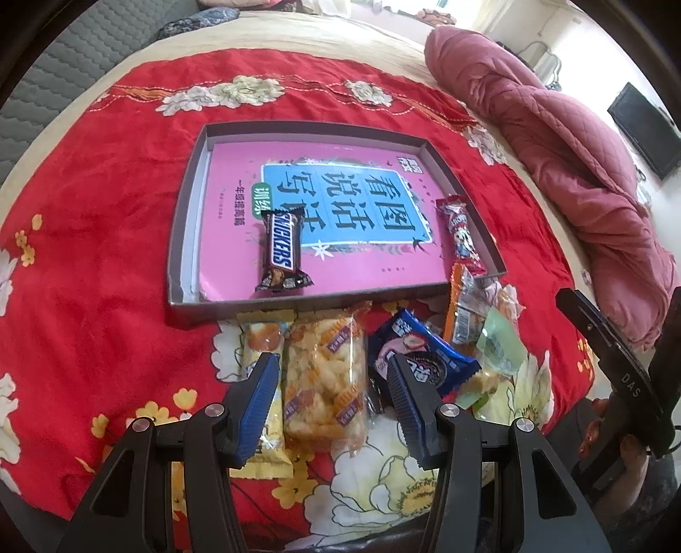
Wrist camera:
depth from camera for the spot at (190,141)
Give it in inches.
9.7 inches.
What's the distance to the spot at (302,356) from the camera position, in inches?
6.4 inches.
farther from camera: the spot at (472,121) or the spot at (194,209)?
The spot at (472,121).
